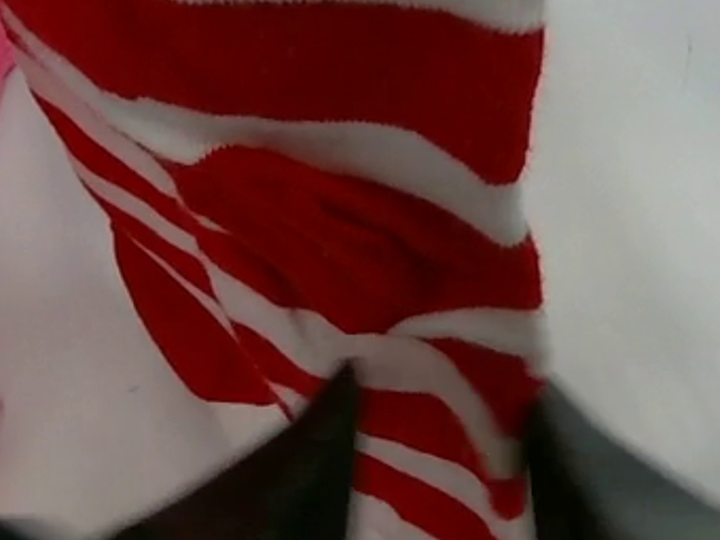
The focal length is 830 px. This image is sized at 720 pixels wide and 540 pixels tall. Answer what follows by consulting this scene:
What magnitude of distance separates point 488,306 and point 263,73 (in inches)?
1.62

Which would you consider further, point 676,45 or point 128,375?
point 676,45

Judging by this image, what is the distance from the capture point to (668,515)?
7.9 centimetres

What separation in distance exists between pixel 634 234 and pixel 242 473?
0.824ft

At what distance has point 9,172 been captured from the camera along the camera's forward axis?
1.060ft

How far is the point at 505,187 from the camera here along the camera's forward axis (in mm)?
90

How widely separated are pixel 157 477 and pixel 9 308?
0.081m

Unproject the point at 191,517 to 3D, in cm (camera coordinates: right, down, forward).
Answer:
(-1.6, 2.4, 8.3)

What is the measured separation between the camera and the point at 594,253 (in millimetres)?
309

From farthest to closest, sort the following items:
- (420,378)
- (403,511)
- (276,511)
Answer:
(403,511)
(420,378)
(276,511)

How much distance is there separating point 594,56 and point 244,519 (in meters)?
0.328

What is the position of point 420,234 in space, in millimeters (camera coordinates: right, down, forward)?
(7, -4, 100)

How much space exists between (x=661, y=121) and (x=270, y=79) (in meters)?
0.294

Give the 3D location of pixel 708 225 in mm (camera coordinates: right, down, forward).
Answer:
(138, -18, 316)

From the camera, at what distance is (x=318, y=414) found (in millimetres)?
118

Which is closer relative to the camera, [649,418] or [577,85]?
[649,418]

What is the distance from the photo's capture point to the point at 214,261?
0.138 m

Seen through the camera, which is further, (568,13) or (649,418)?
(568,13)

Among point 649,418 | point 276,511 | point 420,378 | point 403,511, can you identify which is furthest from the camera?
point 649,418

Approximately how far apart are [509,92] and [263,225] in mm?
41

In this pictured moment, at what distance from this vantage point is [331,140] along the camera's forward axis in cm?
9.3

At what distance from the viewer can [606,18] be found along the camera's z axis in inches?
14.89

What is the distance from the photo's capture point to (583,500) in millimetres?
87
